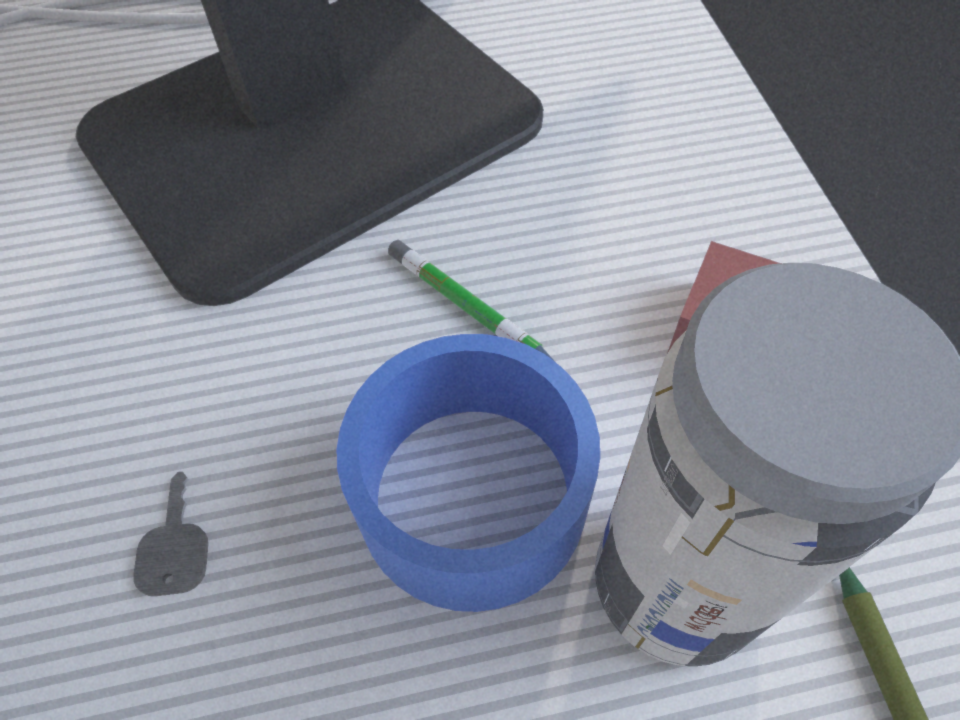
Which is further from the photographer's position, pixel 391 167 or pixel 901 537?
pixel 391 167

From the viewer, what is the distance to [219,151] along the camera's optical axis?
39.5 cm

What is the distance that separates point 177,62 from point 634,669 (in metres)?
0.420

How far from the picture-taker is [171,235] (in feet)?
1.195

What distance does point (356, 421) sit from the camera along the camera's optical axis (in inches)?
10.40

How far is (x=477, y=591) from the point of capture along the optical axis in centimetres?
25.2

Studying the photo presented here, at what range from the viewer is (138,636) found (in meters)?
0.273

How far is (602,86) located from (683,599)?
1.053 ft

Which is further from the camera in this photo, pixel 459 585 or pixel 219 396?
pixel 219 396

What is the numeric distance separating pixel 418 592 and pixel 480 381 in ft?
0.274

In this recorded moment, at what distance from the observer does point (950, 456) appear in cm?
13.9

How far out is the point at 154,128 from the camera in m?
0.406

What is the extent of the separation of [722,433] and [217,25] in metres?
0.329

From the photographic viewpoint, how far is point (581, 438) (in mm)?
259

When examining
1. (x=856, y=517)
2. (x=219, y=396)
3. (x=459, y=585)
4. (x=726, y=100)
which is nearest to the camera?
(x=856, y=517)

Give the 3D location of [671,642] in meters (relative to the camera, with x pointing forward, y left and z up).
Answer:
(0.237, -0.061, -0.090)

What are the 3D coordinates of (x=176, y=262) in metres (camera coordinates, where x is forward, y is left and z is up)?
(0.355, 0.144, 0.046)

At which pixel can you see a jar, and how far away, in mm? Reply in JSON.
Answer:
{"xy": [774, 456], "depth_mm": 140}
